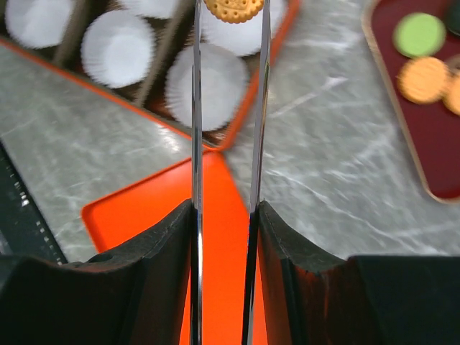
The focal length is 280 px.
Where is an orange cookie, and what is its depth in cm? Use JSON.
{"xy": [424, 78], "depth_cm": 30.1}
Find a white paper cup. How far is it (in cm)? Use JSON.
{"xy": [37, 23], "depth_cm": 34.1}
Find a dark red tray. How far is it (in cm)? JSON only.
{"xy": [430, 126], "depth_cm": 31.7}
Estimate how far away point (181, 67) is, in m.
0.33
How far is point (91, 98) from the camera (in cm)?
35.8
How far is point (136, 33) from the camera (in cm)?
33.3
